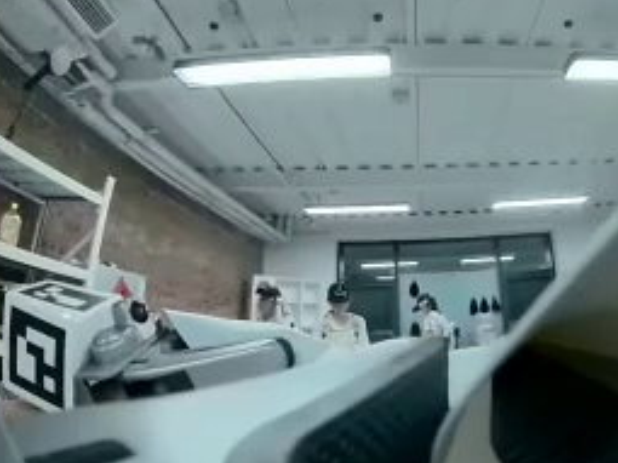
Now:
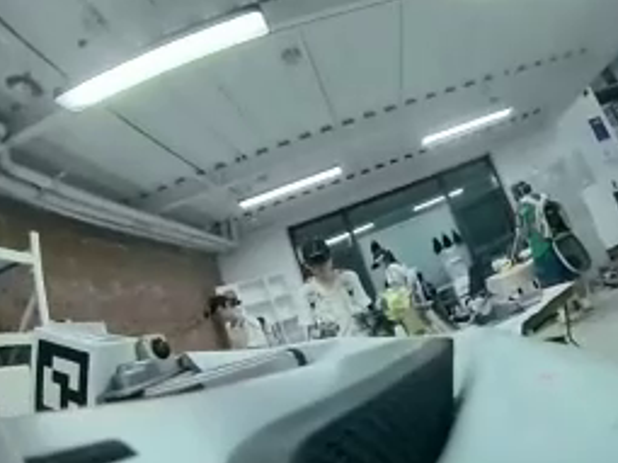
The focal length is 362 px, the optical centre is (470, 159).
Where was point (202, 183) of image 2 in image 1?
[278, 178]
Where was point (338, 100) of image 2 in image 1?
[428, 145]
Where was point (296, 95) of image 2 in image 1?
[393, 131]
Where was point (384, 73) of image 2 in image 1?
[478, 133]
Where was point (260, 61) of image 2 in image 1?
[372, 94]
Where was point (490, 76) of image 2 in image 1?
[576, 161]
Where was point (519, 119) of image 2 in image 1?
[591, 208]
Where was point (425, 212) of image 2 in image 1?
[472, 268]
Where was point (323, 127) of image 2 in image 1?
[405, 164]
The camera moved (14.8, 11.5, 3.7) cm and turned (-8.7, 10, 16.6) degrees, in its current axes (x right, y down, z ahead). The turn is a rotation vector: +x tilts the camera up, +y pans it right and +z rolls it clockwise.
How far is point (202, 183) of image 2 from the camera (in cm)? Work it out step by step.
Same point in image 1: (278, 178)
Lens distortion: too large to triangulate
Depth ≈ 333.8 cm
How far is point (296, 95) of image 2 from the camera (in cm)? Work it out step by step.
Same point in image 1: (393, 131)
Lens distortion: too large to triangulate
Depth ≈ 297.3 cm
